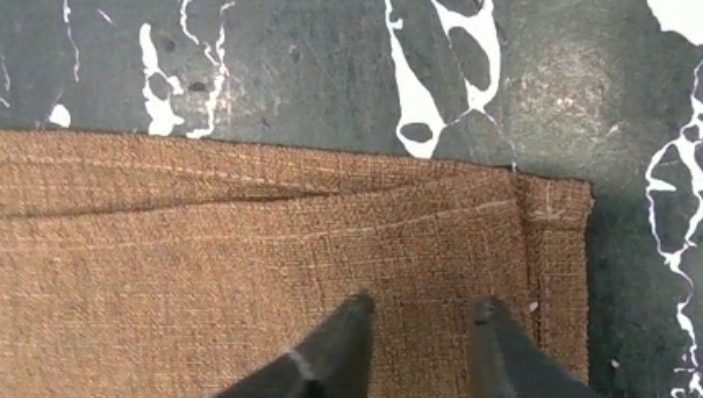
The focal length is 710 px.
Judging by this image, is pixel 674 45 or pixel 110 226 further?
pixel 110 226

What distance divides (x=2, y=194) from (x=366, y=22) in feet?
0.378

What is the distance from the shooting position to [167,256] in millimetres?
186

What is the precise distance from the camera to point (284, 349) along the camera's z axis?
177mm

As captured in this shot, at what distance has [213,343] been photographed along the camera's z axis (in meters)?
0.185

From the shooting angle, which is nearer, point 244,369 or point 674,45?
point 674,45

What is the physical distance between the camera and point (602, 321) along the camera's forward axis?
145 mm

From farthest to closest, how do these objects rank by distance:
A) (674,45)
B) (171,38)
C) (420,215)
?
1. (171,38)
2. (420,215)
3. (674,45)

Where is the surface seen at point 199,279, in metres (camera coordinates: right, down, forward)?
(-0.037, 0.020, 0.183)

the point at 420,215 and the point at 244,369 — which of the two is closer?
the point at 420,215

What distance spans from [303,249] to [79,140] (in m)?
0.066

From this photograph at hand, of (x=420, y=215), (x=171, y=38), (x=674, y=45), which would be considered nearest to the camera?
(x=674, y=45)

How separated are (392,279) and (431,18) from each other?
5.8 cm

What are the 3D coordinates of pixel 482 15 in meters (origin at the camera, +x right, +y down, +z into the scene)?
(0.027, -0.038, 0.147)

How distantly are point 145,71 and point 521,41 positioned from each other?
0.093 m

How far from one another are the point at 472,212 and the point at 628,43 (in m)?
0.047

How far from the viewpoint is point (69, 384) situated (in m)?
0.207

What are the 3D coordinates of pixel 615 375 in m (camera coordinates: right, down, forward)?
(0.057, 0.038, 0.145)

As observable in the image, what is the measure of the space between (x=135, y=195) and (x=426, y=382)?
8.8cm

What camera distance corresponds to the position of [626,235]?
14.1cm

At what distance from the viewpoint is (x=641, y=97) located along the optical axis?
0.445 feet

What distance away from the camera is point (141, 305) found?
0.192 m

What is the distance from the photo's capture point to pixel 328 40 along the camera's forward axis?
162 millimetres
